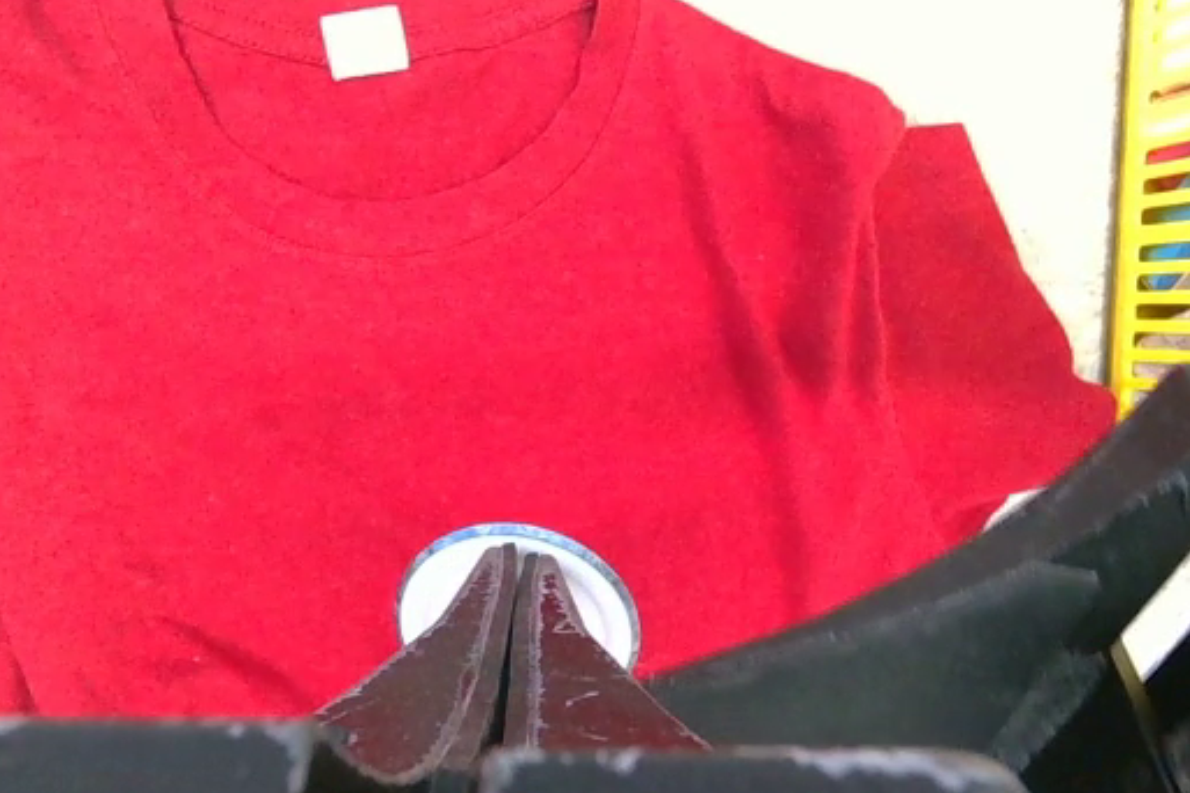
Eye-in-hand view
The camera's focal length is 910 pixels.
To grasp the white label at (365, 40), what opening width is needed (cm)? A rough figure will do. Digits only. 3
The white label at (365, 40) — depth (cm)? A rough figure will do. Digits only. 31
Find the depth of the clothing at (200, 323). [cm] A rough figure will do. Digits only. 29
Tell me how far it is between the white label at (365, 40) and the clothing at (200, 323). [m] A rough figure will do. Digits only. 0.11
